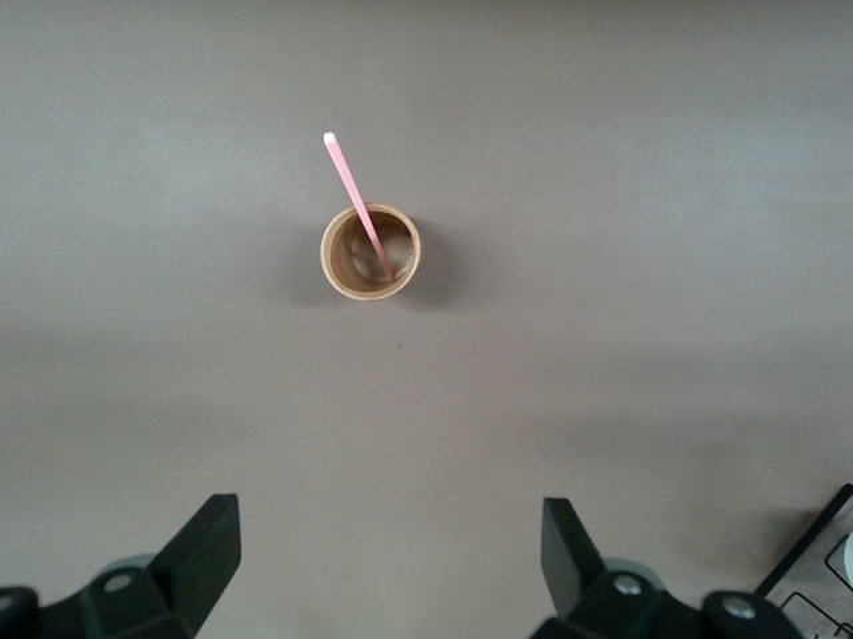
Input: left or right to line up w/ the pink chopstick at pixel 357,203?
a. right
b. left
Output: b
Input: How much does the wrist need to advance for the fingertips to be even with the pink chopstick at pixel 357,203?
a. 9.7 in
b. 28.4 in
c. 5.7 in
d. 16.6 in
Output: a
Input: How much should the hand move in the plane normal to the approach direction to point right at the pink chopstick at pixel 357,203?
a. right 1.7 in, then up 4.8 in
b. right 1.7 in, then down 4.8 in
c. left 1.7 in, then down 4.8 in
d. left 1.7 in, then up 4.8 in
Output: d
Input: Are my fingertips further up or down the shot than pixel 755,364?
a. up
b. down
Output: b
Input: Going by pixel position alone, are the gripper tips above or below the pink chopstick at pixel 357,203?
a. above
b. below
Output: b
